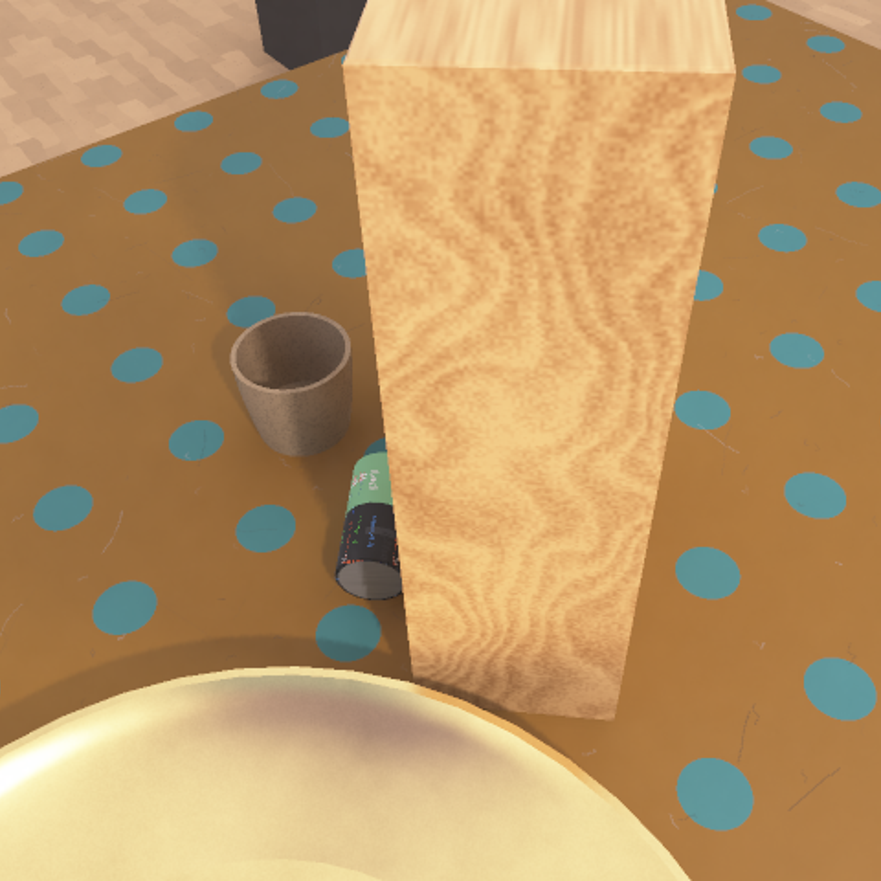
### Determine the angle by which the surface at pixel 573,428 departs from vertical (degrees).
0

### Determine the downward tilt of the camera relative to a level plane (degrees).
47

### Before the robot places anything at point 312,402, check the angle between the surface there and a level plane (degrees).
87

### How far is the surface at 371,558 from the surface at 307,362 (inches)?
5

